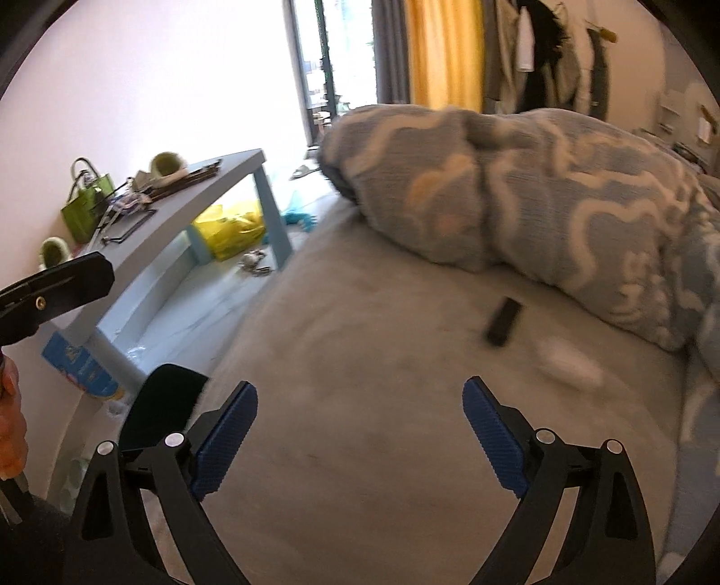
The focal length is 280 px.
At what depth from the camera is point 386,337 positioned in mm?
212

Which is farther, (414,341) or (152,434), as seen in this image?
(152,434)

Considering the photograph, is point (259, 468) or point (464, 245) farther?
point (464, 245)

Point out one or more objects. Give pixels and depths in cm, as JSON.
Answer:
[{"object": "blue blanket", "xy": [540, 194], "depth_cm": 19.7}, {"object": "crumpled white tissue", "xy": [569, 362], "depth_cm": 16.7}, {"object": "grey sheet", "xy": [360, 360], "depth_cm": 19.8}]

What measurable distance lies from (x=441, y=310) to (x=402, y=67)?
69.41 inches

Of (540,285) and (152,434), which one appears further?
(152,434)

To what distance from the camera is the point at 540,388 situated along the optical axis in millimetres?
173

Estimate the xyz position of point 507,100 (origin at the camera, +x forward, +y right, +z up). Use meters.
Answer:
(1.061, 0.827, 1.135)

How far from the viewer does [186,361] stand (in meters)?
0.756

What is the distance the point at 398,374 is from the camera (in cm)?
18.9

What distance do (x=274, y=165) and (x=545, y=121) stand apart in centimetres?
181.6

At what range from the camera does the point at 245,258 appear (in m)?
1.040

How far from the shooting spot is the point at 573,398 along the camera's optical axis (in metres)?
0.161

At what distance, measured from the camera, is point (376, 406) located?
17.2 cm

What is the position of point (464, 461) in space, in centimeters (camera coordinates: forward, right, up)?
(14.1, 6.4, -9.6)

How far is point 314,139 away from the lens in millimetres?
2044

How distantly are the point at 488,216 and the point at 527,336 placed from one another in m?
0.114

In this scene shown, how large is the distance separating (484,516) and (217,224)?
1.241 m
